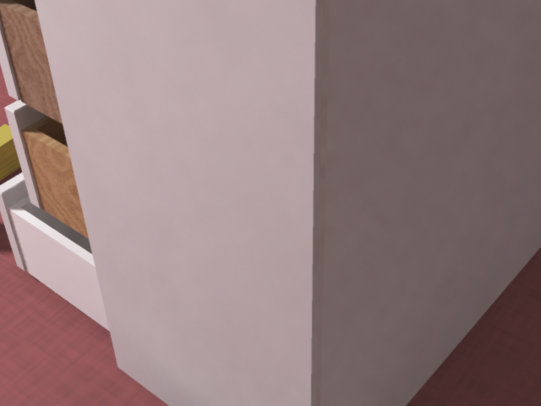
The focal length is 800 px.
A string stretched from point (60, 227) to point (494, 241) would measure 39 centimetres.
Relative to the camera, point (450, 296) sits at a depth of 62 centimetres.
Measured from the camera, point (401, 312) is 54 centimetres away.
The real-world distance between point (401, 312) and point (450, 296) is approximately 9 centimetres.
